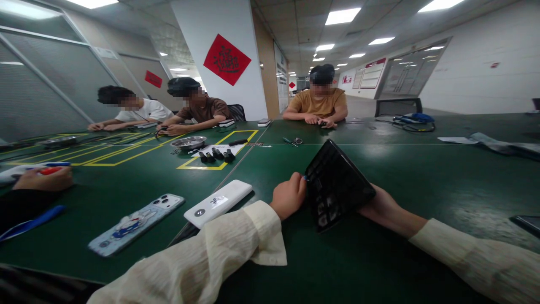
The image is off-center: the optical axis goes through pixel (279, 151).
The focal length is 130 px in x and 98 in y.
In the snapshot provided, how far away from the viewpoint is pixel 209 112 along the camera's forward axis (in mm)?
1319

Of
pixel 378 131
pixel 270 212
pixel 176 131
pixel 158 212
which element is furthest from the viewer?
pixel 176 131

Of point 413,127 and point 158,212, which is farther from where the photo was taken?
point 413,127

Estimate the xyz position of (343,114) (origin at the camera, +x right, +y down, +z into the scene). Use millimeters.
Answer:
(522, -400, 1077)

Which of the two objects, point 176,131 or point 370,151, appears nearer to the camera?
point 370,151

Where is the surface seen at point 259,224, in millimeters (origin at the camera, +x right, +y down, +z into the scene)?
(-35, 167, 227)

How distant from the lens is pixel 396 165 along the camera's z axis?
0.479m

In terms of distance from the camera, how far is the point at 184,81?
3.352 feet

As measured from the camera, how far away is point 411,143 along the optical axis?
25.21 inches

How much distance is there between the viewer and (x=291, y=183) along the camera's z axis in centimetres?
29.3

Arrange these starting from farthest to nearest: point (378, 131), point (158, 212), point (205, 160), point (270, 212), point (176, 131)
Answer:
point (176, 131) > point (378, 131) > point (205, 160) > point (158, 212) > point (270, 212)

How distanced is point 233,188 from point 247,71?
3.117 metres

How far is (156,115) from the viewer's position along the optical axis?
1.594 meters

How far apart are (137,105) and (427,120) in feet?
9.673

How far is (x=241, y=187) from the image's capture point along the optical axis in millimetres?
348

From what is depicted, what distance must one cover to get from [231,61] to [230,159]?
3.005 meters

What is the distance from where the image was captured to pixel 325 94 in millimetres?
1135

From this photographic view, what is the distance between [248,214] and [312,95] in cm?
138.5

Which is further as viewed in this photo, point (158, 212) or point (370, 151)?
point (370, 151)

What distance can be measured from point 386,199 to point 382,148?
0.463 metres

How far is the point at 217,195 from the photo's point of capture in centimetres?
32.3

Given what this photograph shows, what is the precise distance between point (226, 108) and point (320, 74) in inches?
35.20

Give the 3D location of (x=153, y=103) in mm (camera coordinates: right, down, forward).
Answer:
(-1548, -783, 1609)
